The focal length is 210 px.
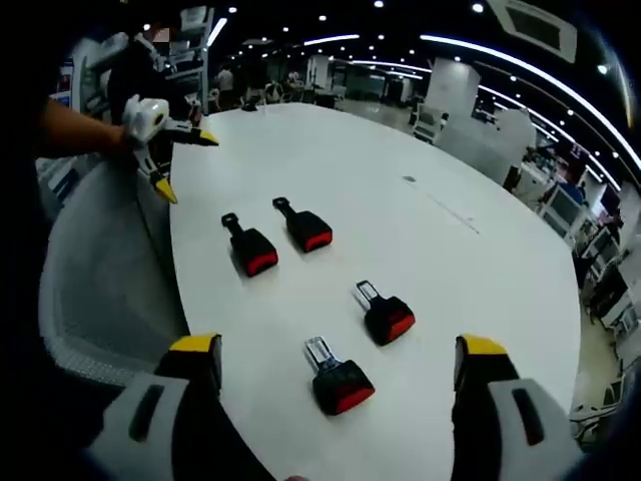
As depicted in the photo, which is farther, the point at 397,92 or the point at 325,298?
the point at 397,92

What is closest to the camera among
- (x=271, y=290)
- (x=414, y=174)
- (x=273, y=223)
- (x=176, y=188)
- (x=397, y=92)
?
(x=271, y=290)

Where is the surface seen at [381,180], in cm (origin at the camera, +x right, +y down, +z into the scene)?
(14.2, -16.8, 52.5)

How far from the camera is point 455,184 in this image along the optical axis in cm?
60.4

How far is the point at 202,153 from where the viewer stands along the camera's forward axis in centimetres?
59.3

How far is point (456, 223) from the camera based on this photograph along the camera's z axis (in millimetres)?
430

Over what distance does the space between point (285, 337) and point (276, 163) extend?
465mm

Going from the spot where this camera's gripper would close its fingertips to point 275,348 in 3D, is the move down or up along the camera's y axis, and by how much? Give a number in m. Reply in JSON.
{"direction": "down", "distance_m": 0.051}

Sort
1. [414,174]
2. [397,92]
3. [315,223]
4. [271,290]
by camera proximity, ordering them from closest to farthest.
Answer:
[271,290]
[315,223]
[414,174]
[397,92]

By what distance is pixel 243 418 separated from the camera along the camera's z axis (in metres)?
0.147

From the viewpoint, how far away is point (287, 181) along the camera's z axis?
0.470m

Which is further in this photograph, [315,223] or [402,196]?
[402,196]

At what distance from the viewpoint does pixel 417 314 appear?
0.259m

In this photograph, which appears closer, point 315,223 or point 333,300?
point 333,300

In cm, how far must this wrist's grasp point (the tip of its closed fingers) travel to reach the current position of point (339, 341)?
11.0

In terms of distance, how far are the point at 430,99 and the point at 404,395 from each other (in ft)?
17.760

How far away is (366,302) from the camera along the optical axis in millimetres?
266

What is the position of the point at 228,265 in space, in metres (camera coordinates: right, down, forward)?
(-0.141, 0.028, 0.283)

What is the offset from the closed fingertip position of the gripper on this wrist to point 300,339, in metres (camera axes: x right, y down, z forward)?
(-0.033, 0.044, 0.097)

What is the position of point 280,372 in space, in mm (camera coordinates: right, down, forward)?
(-48, 133, 191)

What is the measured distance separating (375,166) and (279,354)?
55.7 centimetres

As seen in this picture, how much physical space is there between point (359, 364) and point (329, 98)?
211.09 inches

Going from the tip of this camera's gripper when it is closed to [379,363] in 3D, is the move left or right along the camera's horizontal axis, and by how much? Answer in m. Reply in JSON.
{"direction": "right", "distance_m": 0.055}

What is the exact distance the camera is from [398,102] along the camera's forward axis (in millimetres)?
4000

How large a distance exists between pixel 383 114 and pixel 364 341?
204.43 inches

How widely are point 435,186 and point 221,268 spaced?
587 millimetres

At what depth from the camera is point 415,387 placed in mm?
188
